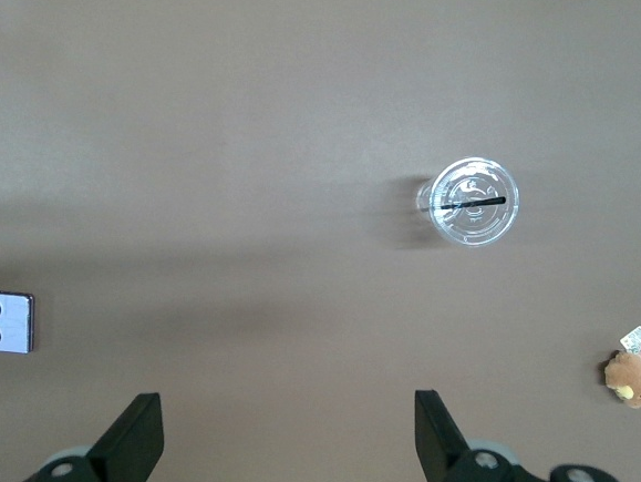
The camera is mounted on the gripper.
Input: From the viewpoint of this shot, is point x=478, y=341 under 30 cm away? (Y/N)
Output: N.
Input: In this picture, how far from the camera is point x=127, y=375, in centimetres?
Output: Around 62.7 cm.
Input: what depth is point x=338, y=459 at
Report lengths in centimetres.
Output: Roughly 64.5 cm from the viewpoint.
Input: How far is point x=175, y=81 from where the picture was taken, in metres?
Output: Roughly 0.584 m from the viewpoint.
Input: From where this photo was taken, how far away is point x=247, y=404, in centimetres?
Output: 63.4 cm.
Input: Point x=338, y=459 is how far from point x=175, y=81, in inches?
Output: My estimate is 23.5 in.
